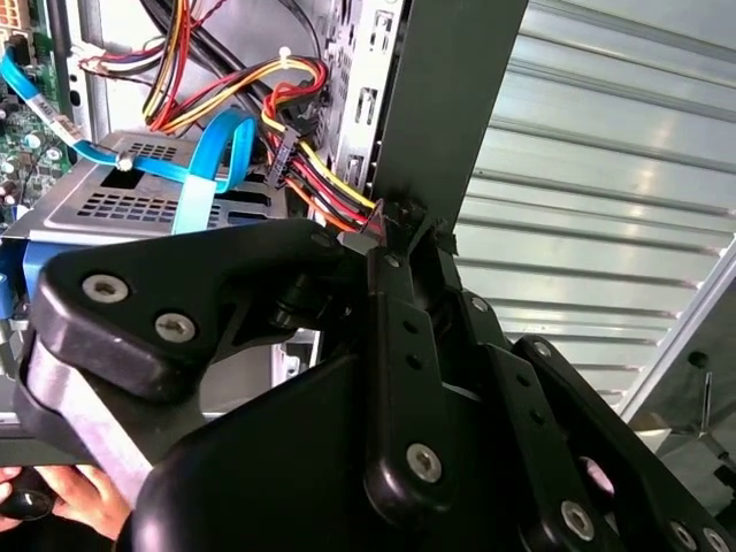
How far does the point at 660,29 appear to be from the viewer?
0.32m

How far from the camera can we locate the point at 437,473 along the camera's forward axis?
6.5cm

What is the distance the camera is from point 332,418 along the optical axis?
7.5cm

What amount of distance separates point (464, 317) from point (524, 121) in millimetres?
275

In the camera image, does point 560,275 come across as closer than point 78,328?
No

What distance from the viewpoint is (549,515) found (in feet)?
0.22

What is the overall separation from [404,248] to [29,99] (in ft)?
0.68

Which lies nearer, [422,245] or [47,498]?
[422,245]

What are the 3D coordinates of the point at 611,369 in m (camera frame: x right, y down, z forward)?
(0.282, 0.110, 0.519)

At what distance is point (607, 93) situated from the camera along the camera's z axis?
13.45 inches

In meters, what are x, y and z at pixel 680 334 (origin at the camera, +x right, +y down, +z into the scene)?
(0.351, 0.067, 0.503)

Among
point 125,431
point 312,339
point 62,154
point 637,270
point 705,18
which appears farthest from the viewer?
point 637,270

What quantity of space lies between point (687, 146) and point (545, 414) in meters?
0.40

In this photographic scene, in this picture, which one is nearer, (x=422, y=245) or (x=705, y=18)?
(x=422, y=245)

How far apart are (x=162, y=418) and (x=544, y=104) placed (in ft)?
1.14

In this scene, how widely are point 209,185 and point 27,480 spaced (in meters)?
0.40

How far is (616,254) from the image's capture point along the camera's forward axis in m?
0.43

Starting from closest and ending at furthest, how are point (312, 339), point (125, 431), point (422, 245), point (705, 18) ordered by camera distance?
point (125, 431) < point (422, 245) < point (312, 339) < point (705, 18)

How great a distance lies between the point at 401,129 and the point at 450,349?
77mm

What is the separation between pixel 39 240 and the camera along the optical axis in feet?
0.56

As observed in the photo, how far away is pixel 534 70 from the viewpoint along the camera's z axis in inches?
12.69

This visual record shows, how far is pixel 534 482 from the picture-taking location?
7.1 centimetres

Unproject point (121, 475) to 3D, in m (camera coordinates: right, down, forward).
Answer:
(-0.035, 0.029, 0.064)
